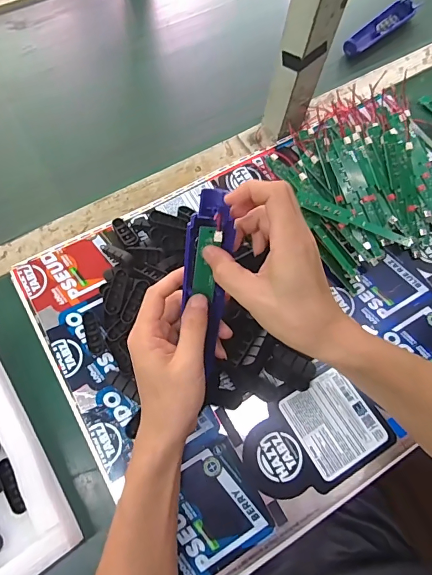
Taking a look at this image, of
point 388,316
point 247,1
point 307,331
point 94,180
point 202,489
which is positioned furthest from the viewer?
point 247,1

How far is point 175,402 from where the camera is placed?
0.312 m

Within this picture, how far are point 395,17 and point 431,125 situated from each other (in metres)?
0.239

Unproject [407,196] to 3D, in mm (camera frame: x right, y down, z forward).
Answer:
(232, -111, 482)

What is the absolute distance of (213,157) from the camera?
0.533 m

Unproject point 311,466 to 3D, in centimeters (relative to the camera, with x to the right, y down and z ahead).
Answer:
(9.1, 17.1, 39.3)

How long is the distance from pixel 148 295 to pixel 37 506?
0.200 metres

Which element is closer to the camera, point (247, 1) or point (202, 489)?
point (202, 489)

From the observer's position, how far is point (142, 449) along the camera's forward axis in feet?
1.060

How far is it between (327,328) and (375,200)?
9.92 inches

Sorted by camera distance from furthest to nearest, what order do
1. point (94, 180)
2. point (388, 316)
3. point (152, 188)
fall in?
point (94, 180)
point (152, 188)
point (388, 316)

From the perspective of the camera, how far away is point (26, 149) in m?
0.553

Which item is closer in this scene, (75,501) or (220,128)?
(75,501)

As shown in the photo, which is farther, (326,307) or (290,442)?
(290,442)

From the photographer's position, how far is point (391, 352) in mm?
316

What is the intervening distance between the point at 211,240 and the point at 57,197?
32.3 centimetres

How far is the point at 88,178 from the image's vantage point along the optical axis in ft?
1.845

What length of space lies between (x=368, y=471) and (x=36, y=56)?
0.709 meters

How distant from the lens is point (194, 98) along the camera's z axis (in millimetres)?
608

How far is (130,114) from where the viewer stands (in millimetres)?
603

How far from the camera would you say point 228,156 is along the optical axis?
0.534m

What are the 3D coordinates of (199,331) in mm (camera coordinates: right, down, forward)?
(-14, 36, 333)

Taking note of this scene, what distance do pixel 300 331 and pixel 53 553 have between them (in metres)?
0.266
